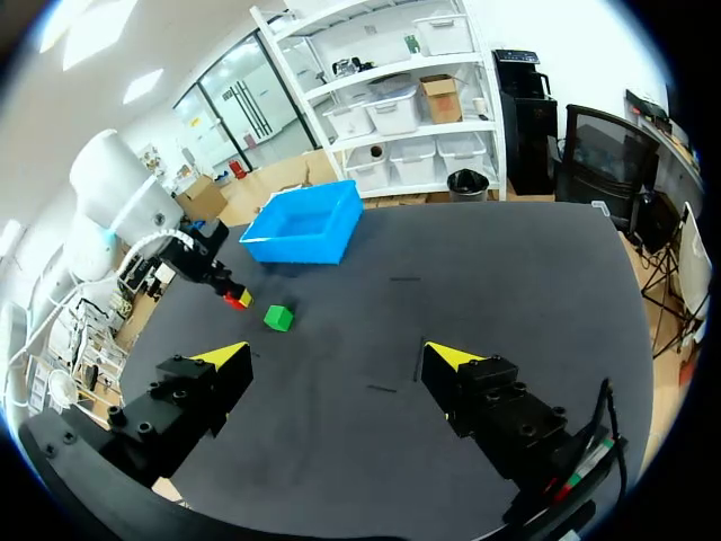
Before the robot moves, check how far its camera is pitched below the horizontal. 45 deg.
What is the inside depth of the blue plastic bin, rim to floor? 0.069 metres.
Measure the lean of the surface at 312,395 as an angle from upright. 90 deg.
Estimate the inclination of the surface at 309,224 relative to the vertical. 87 deg.
